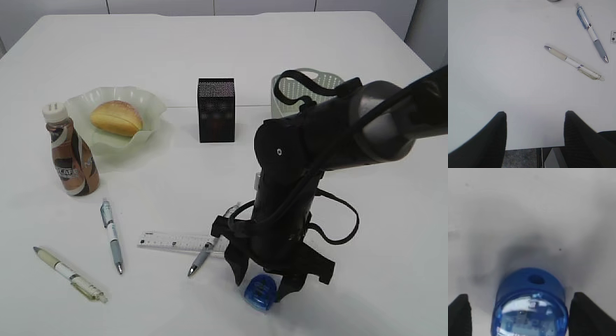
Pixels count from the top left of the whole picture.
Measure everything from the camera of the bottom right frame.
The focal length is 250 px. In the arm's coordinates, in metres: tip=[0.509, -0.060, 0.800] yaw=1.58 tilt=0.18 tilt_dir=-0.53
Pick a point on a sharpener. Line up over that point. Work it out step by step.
Sharpener: pixel (530, 310)
Going straight down, the gripper lands at: (518, 301)
Gap right in the picture ~ 0.006 m
Gap up in the picture ~ 0.001 m
Picture right, in the arm's axes = (cos(yaw), sin(yaw)) = (cos(1.58), sin(1.58)) = (-0.009, 1.000)
Picture up, in the arm's axes = (-sin(yaw), cos(yaw)) = (-1.000, -0.009)
Move = gap right * picture right + gap up * picture up = 0.006 * (-0.009, 1.000) + 0.001 * (-1.000, -0.009) = (-0.001, 0.006) m
Goal = tip + move = (0.509, -0.060) + (-0.001, 0.006) = (0.508, -0.054) m
Distance to move = sqrt((-0.001)**2 + 0.006**2) = 0.006 m
Lined up before the move (within 0.02 m)? 0.006 < 0.02, so yes
